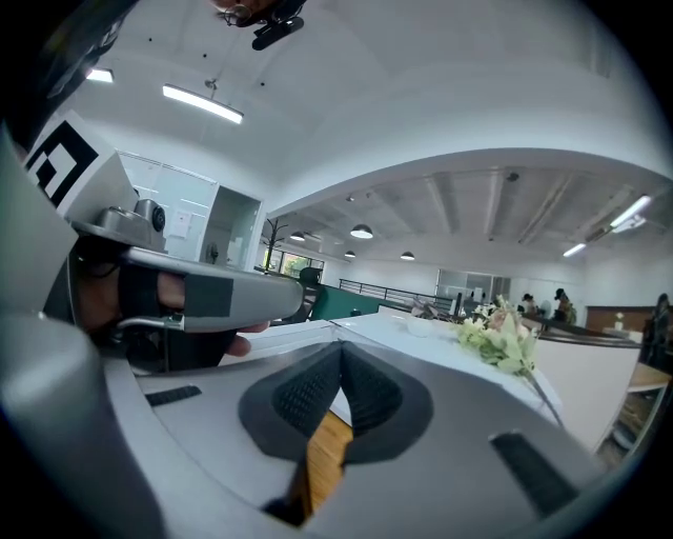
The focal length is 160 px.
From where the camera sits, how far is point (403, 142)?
3.831 ft

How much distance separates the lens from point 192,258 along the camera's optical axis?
2142mm

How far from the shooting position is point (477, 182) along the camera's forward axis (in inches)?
93.70

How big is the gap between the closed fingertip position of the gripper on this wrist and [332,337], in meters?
0.276

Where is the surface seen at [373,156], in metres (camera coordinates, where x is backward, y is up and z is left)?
(-1.381, 1.122, -0.350)

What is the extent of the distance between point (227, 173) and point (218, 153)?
45.1 cm

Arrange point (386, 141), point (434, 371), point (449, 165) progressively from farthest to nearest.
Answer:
point (386, 141) → point (449, 165) → point (434, 371)

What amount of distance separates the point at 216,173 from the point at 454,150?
3.472m

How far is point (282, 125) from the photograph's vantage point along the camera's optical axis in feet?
7.308

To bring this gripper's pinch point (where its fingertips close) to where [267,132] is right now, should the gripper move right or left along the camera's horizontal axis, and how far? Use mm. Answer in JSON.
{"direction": "left", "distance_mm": 1359}

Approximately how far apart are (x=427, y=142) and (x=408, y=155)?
0.635ft

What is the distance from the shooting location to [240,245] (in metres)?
3.080

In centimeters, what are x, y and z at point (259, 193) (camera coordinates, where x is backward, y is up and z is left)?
(-280.6, 150.0, 158.2)

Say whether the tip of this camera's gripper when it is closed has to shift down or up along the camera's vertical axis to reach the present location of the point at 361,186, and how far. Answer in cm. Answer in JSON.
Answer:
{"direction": "up", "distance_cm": 95.6}

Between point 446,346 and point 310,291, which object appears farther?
point 310,291

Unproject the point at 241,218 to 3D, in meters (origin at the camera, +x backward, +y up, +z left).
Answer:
(-3.248, 1.155, 2.243)

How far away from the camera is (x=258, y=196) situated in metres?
2.801

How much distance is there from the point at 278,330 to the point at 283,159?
12.638 feet

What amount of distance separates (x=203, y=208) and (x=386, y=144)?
9.678ft

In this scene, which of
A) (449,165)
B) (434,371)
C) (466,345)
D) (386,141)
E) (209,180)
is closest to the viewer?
(434,371)

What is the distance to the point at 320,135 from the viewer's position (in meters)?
2.269

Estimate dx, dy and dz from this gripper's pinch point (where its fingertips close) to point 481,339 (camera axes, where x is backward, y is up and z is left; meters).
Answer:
(-0.112, -0.076, -0.266)

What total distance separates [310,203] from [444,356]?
2446mm

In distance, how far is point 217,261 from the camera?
4211 mm

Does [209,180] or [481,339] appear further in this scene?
[209,180]

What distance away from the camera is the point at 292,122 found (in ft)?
7.045

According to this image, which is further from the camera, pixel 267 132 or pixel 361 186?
pixel 267 132
